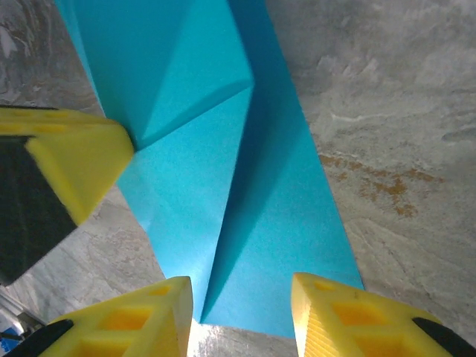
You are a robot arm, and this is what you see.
Shift the hand to face the paper seen at 282,223: how much over and up or down?
Answer:
Right 0.015 m; up 0.011 m
Tell me how much farther the gripper must advance to line up with the paper seen at 282,223.
Answer:
Around 0.020 m
